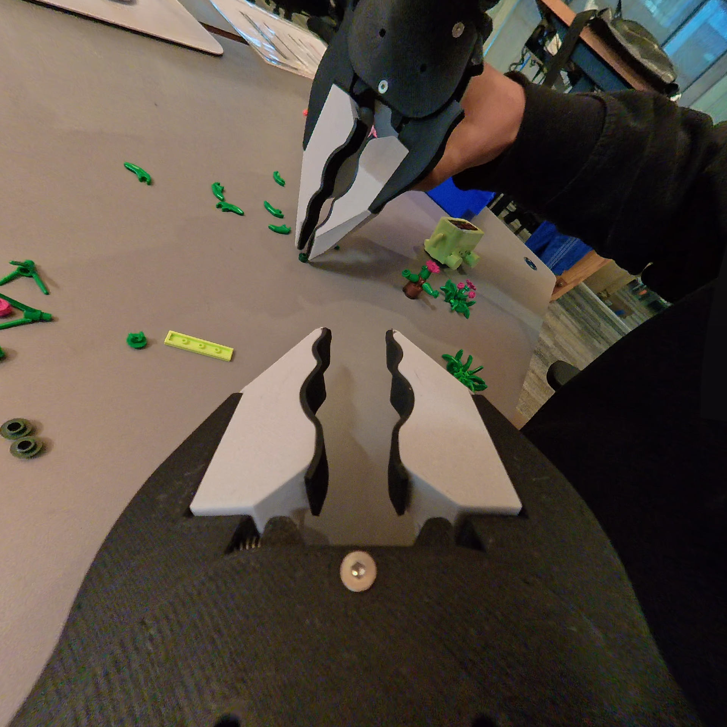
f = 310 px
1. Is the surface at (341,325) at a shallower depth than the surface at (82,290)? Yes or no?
No.
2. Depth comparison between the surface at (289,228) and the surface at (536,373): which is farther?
surface at (536,373)
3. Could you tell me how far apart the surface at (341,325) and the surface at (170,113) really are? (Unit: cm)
23.8
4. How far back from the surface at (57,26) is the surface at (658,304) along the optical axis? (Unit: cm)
427.8
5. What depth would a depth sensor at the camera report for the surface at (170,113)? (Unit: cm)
26.0
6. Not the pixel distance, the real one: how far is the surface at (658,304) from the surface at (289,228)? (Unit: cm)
620.0
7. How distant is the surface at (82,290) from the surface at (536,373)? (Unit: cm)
205.4
